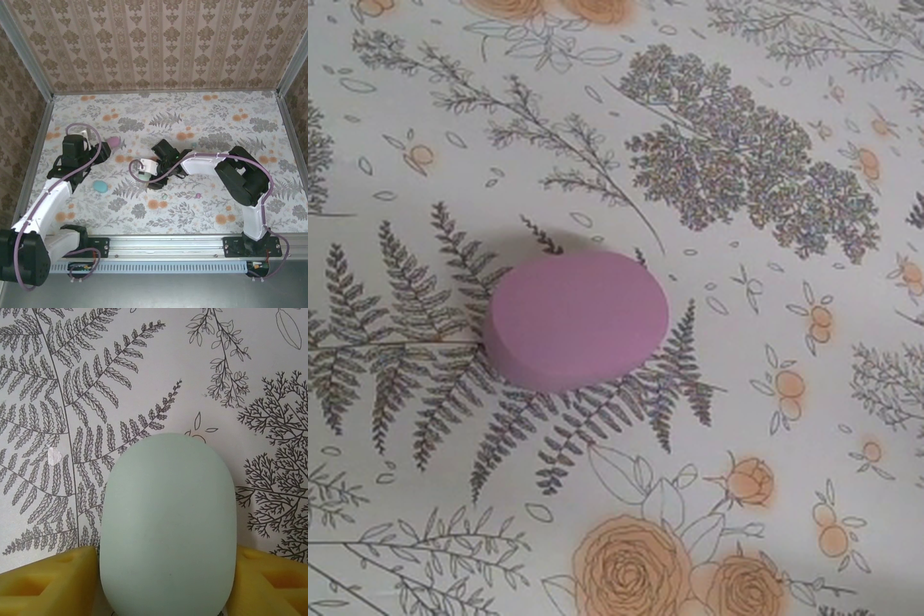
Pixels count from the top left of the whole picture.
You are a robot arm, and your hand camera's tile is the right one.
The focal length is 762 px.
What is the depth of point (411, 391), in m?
0.233
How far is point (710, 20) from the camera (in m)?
0.346
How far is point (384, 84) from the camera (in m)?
0.264
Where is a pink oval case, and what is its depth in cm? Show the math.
Location: (577, 319)
Opposite edges: (484, 331), (667, 311)
Apparent size = sqrt((667 - 484)^2 + (331 - 311)^2) = 184 px
Actual size ≈ 6.0 cm
Distance = focal length * actual size / apparent size = 762 * 6.0 / 184 = 24.8 cm
